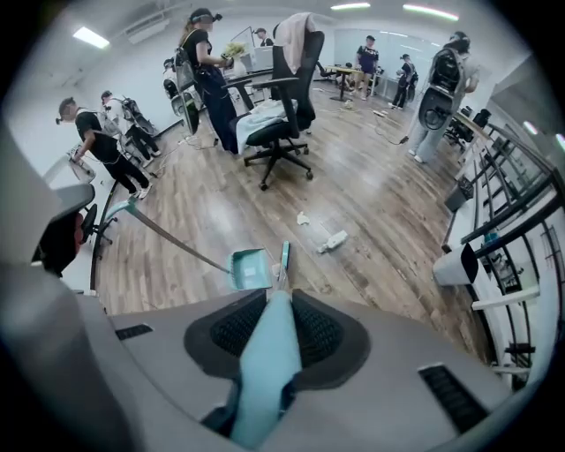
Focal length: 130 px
Give the depth of the spot at (x=229, y=168) relative to the camera.
54.0 inches
Tell me the distance between the spot at (x=387, y=262) and the black office chair at (x=274, y=128).
40.1 inches
the depth at the black office chair at (x=274, y=128)?
27.1 inches
From the camera, how far is the spot at (x=192, y=285)?
34.5 inches
What's the distance to the spot at (x=282, y=175) from the camera position?
44.5 inches
What distance separates the spot at (x=271, y=187) from the camera?
43.4 inches
How far back from the lens is the spot at (x=381, y=196)?
31.3 inches
Estimate the distance from the camera to the spot at (x=387, y=262).
24.9 inches
